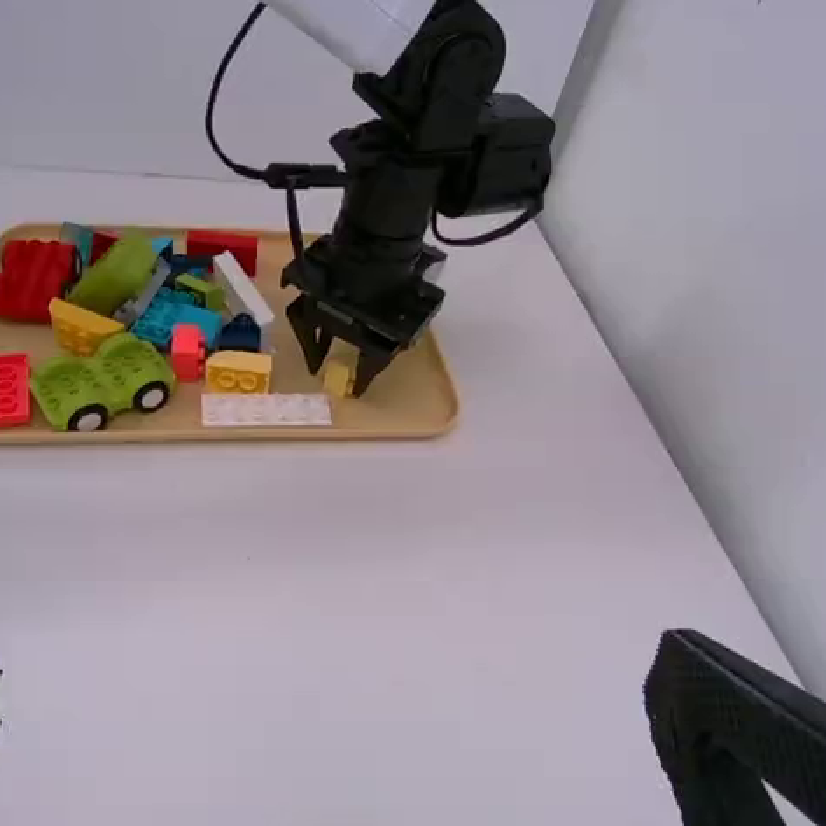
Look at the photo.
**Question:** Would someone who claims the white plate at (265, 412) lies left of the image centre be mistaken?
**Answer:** no

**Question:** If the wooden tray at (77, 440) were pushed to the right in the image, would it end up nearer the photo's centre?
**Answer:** yes

